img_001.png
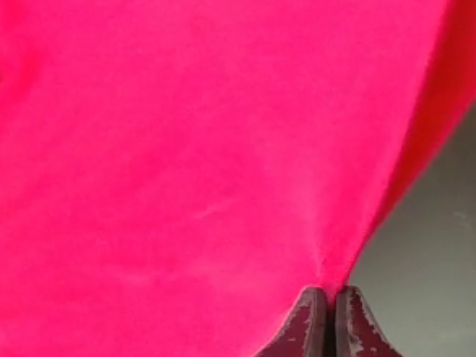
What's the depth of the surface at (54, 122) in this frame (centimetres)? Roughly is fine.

The camera is 53 cm from the surface at (54, 122).

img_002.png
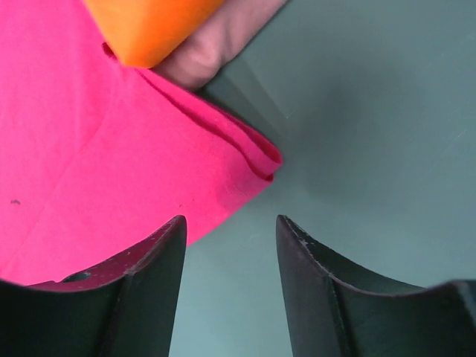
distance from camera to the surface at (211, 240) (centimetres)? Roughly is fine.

I'd say 20 cm.

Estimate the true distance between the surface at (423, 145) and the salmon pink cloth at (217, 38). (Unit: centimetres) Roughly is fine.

I'd say 11 cm.

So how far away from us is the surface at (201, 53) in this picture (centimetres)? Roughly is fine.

That's 15 cm.

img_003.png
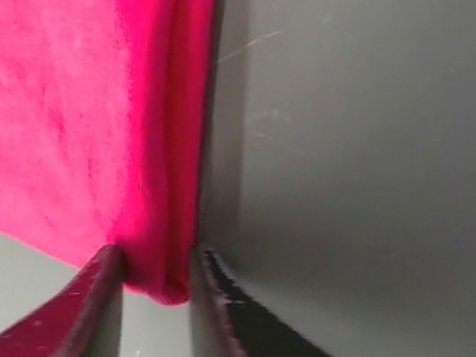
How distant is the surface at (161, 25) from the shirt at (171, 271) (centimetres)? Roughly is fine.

About 6 cm apart.

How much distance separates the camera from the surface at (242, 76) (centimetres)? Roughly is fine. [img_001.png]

Its depth is about 40 cm.

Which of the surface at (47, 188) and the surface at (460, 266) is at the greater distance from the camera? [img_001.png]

Farther: the surface at (47, 188)

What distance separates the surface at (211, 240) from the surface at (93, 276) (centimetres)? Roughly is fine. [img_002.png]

About 13 cm.

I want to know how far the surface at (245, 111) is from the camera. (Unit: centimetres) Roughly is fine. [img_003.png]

Approximately 13 cm.

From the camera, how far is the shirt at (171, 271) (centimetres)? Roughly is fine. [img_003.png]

Close to 15 cm.

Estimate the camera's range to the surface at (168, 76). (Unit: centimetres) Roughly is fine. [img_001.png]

The depth is 45 cm.

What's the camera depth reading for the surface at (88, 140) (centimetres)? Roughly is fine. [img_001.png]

It's roughly 50 cm from the lens.

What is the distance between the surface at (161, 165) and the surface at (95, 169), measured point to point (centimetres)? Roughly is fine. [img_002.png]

approx 7 cm

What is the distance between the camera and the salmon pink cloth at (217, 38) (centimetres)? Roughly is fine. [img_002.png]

Looks like 14 cm.

